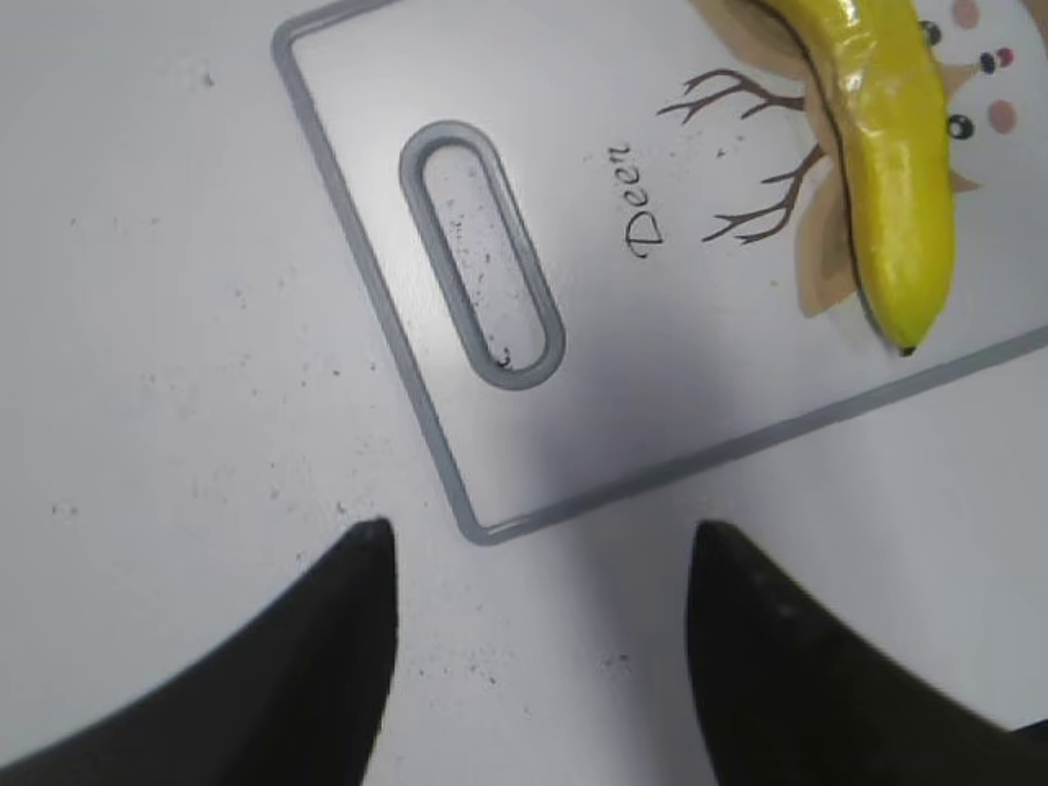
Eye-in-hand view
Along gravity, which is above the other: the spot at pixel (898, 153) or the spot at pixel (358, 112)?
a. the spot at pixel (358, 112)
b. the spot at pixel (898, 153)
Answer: b
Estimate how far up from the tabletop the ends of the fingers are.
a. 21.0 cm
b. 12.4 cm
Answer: a
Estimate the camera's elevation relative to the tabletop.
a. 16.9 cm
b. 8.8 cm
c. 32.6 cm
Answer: c
